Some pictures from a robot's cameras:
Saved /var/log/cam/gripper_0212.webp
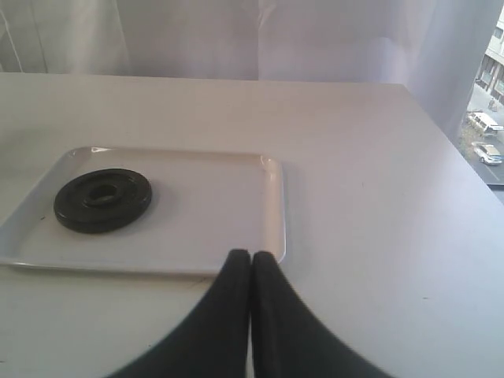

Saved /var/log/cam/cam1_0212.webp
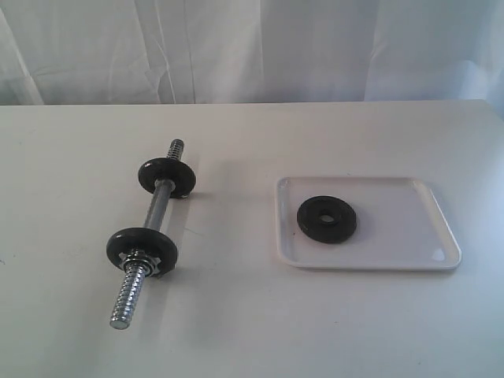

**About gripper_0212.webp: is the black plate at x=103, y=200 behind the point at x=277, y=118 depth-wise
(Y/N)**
N

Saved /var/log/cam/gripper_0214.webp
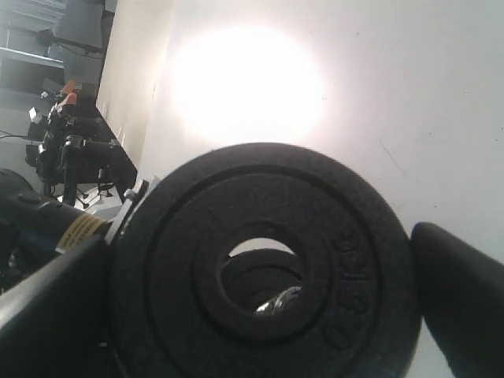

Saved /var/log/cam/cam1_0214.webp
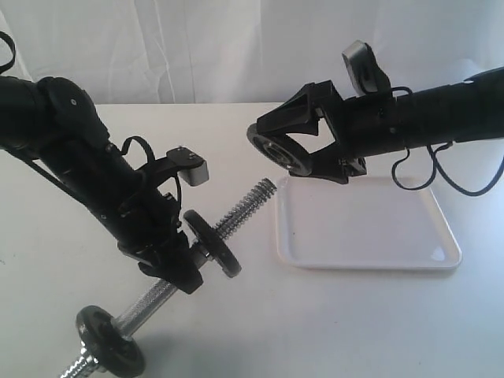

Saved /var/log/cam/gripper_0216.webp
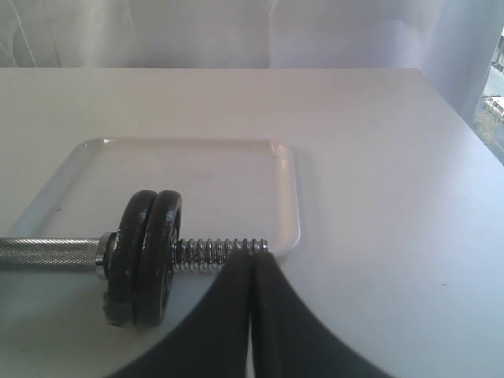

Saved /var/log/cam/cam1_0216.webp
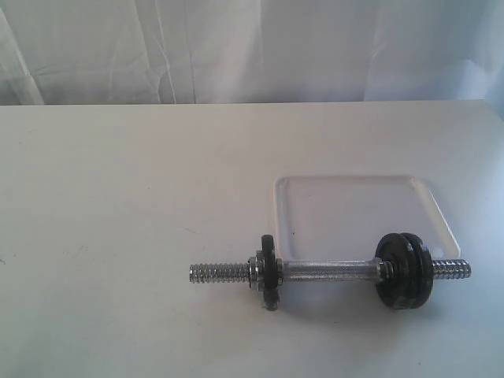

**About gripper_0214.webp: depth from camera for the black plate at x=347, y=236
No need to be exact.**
10 centimetres, roughly.

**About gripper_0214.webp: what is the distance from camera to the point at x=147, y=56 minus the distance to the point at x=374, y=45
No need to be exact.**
116 centimetres more distance.

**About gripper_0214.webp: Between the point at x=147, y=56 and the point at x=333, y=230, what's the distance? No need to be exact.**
Estimated: 157 centimetres.

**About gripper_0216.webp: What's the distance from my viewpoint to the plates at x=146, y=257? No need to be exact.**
That's 20 centimetres.

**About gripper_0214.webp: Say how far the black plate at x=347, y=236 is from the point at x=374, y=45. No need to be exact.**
Around 31 centimetres, point to point.

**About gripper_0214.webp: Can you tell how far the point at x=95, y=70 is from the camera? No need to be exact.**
470 centimetres.

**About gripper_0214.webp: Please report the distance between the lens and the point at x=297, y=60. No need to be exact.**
Around 48 centimetres.

